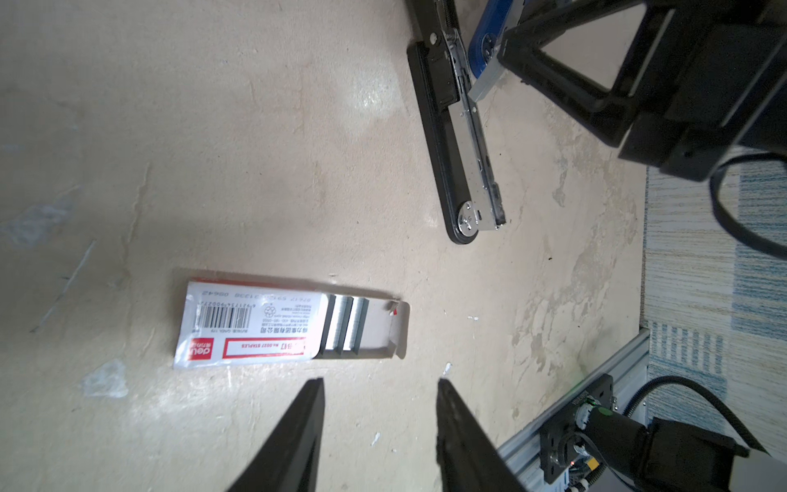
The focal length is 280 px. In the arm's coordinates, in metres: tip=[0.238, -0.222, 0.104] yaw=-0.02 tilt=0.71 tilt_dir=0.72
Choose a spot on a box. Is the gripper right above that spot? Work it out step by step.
Box: pixel (247, 322)
Where the gripper would land: (301, 329)
Error right in the image: about -0.029 m
Error up in the image: about 0.008 m
Image right, in the arm's axes = (cos(yaw), sin(yaw)) = (cos(-0.02), sin(-0.02)) = (1.000, -0.020)
Image up, in the arm's axes = (-sin(yaw), cos(yaw)) = (0.020, 1.000)
Move = error right * image right + error up * image up = -0.029 * (1.000, -0.020) + 0.008 * (0.020, 1.000) = (-0.029, 0.009) m
Goal = tip + move = (0.238, -0.222) + (-0.029, 0.009) = (0.209, -0.213) m
Length of the move = sqrt((-0.029)^2 + 0.009^2) = 0.030 m
Lined up (within 0.02 m)? 0.030 >= 0.02, so no
